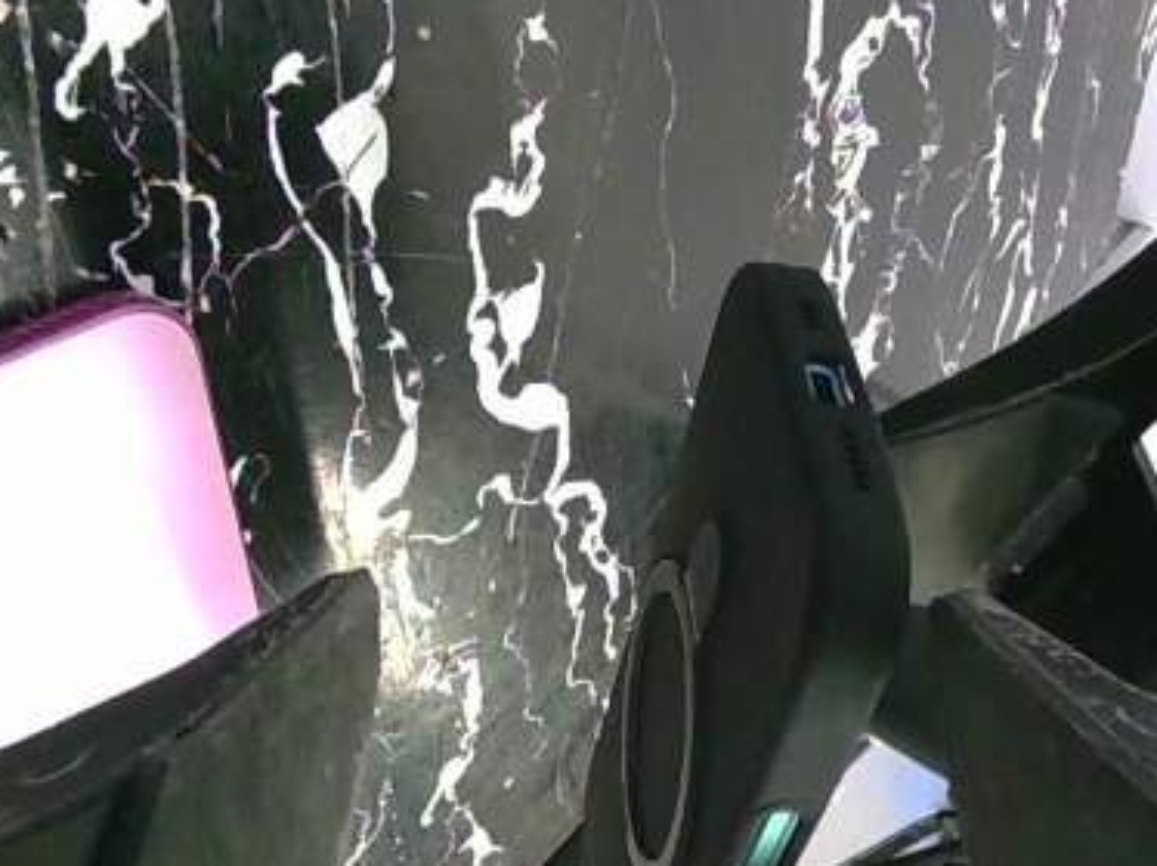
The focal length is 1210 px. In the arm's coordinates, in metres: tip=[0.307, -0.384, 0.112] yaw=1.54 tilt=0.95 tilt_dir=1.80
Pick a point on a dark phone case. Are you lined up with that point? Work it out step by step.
Dark phone case: at (784, 468)
Going straight down, the gripper lands at: (660, 603)
Gap right in the picture ≈ 0.018 m
Gap up in the picture ≈ 0.014 m
Picture right, in the arm's axes = (cos(yaw), sin(yaw)) = (cos(1.54), sin(1.54)) = (0.031, 1.000)
Picture up, in the arm's axes = (-sin(yaw), cos(yaw)) = (-1.000, 0.031)
Move = gap right · picture right + gap up · picture up = 0.018 · (0.031, 1.000) + 0.014 · (-1.000, 0.031) = (-0.013, 0.018) m
Goal = tip + move = (0.307, -0.384) + (-0.013, 0.018) = (0.294, -0.366) m
Length of the move = √((-0.013)² + 0.018²) = 0.022 m
Lined up (within 0.02 m)? 0.022 ≥ 0.02, so no
